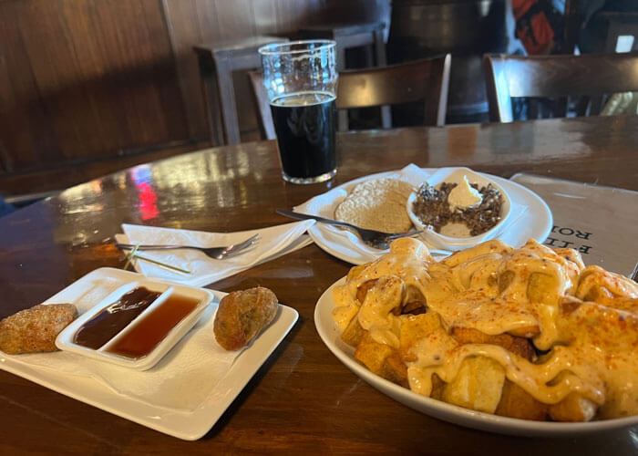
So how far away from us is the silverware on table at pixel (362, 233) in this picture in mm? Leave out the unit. 597
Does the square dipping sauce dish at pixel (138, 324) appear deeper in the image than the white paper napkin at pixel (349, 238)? no
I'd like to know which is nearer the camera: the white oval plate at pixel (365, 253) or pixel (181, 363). pixel (181, 363)
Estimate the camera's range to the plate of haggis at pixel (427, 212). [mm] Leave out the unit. 623
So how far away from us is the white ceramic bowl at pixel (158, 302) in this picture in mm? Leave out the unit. 506
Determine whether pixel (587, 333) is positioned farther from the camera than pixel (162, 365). no
